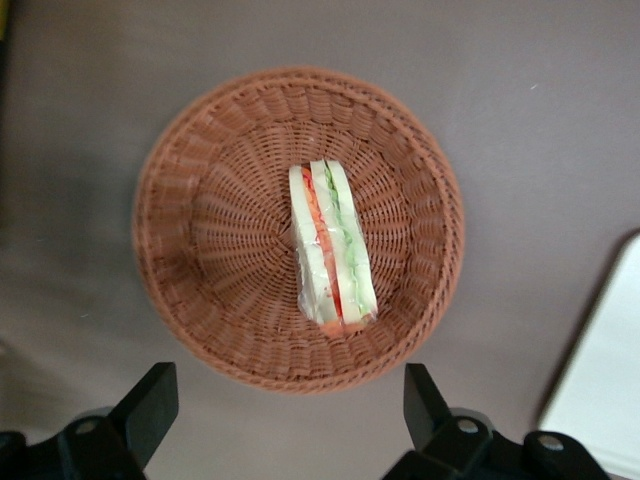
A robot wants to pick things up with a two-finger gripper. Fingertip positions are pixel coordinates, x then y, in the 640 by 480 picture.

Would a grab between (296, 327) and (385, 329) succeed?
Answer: No

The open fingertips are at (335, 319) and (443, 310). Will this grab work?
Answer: No

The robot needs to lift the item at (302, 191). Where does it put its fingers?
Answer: [[279, 255], [388, 260]]

